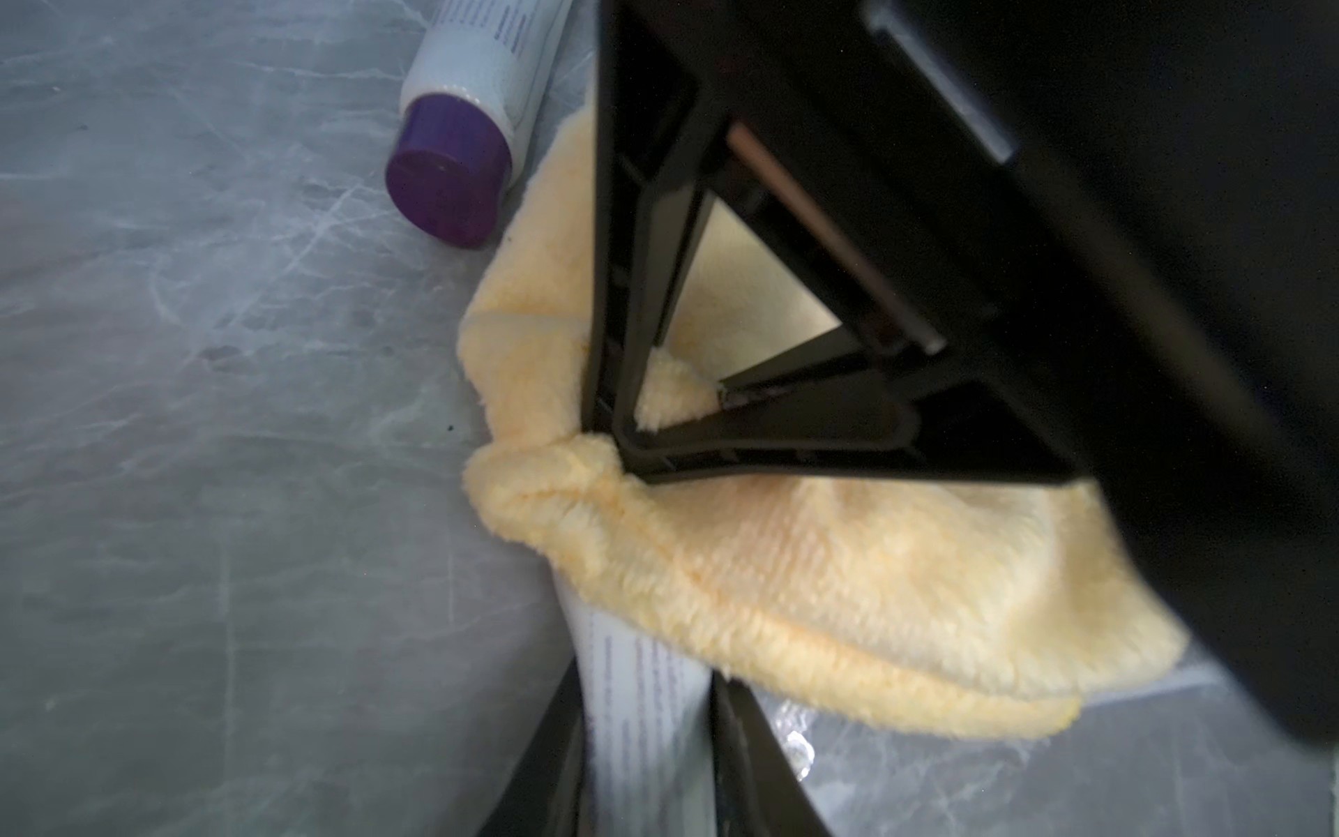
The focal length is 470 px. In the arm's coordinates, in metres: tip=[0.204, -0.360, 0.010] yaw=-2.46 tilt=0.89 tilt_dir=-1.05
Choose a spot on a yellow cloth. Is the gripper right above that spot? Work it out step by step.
Yellow cloth: pixel (832, 579)
Where the gripper would land: (659, 676)
Offset right in the picture: about 0.024 m
Offset up in the picture: about 0.015 m
Picture right, in the arm's axes = (cos(yaw), sin(yaw)) = (cos(-2.46), sin(-2.46)) = (-0.777, -0.630)
Picture up, in the arm's axes = (-sin(yaw), cos(yaw)) = (0.630, -0.777)
Move = offset right * picture right + offset up * picture up = 0.024 * (-0.777, -0.630) + 0.015 * (0.630, -0.777) = (-0.009, -0.027) m
New position = tip + move = (0.204, -0.360) + (-0.009, -0.027) = (0.195, -0.387) m
Length of the move = sqrt((-0.009)^2 + (-0.027)^2) = 0.028 m
Lined up (within 0.02 m)? 0.028 >= 0.02, so no
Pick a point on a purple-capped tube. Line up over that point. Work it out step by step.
Purple-capped tube: pixel (450, 168)
Where the gripper would land: (659, 676)
Offset right in the picture: about -0.052 m
Offset up in the picture: about 0.101 m
Picture right, in the arm's axes = (cos(yaw), sin(yaw)) = (cos(-2.46), sin(-2.46)) = (-0.777, -0.630)
Picture up, in the arm's axes = (-sin(yaw), cos(yaw)) = (0.630, -0.777)
Move = offset right * picture right + offset up * picture up = -0.052 * (-0.777, -0.630) + 0.101 * (0.630, -0.777) = (0.104, -0.046) m
New position = tip + move = (0.204, -0.360) + (0.104, -0.046) = (0.308, -0.406) m
Length of the move = sqrt(0.104^2 + (-0.046)^2) = 0.114 m
Lined up already (within 0.02 m)? 0.114 >= 0.02, so no
